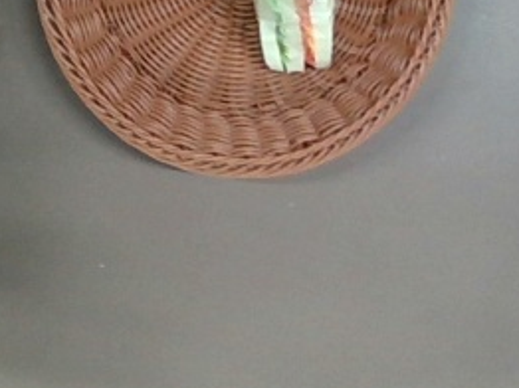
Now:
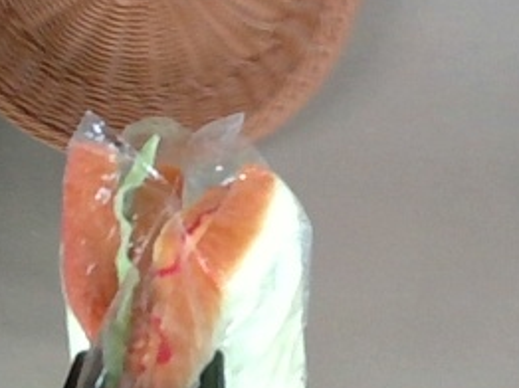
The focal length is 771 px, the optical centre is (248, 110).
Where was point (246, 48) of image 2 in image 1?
[335, 71]
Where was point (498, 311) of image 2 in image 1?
out of view
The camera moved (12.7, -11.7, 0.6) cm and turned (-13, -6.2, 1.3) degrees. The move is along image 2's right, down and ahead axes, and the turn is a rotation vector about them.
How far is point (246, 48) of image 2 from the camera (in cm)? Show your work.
Match in image 1: (335, 71)
Lens distortion: small
With the camera's turn undone = (335, 71) rotated by (13, 6.2, -1.3) degrees = (423, -115)
Parallax in x = 423 − 246 = 177 px
Pixels from centre = 423 − 248 = 175 px
Depth = (focal length × move right − pixels from centre × move ahead) / parallax = (771 × 12.7 − 175 × 0.6) / 177 = (9791.7 − 105) / 177 = 9686.7 / 177 = 54.7 cm
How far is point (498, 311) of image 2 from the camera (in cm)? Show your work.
Match in image 1: out of view, so can't triangulate
Depth by eye ≈ 61.9 cm
